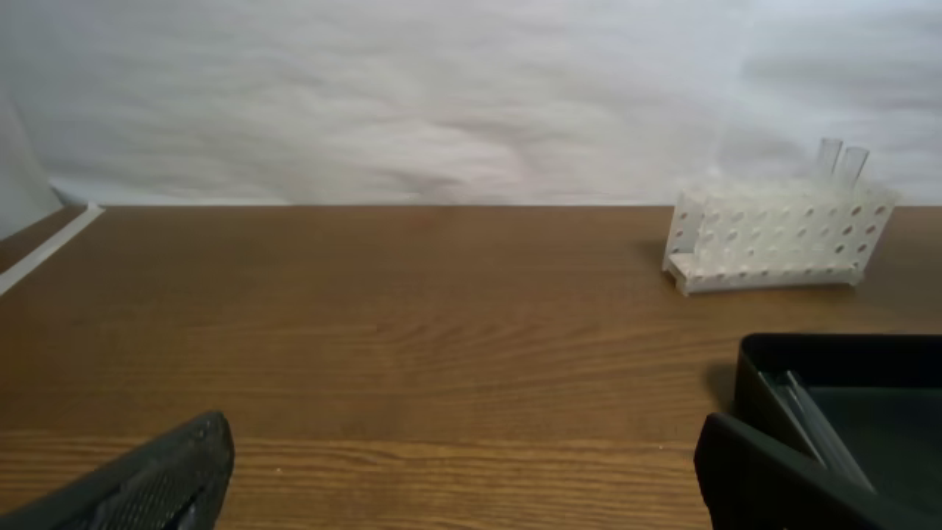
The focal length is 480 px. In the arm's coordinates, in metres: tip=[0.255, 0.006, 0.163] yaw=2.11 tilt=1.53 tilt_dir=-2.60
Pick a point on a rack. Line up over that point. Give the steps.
Rack: pixel (776, 237)
Going straight down, the gripper lands: below the picture
Offset right in the picture ≈ 0.260 m
Offset up in the picture ≈ 0.336 m
Picture right, in the arm's axes = (cos(yaw), sin(yaw)) = (cos(2.11), sin(2.11)) = (-0.513, 0.858)
Picture up, in the arm's axes = (-sin(yaw), cos(yaw)) = (-0.858, -0.513)
Move = offset right × picture right + offset up × picture up = 0.260 × (-0.513, 0.858) + 0.336 × (-0.858, -0.513) = (-0.422, 0.051) m
New position = tip + move = (0.255, 0.006) + (-0.422, 0.051) = (-0.167, 0.057) m
Distance to move = √((-0.422)² + 0.051²) = 0.425 m
Already lined up (within 0.02 m)? 0.425 ≥ 0.02, so no
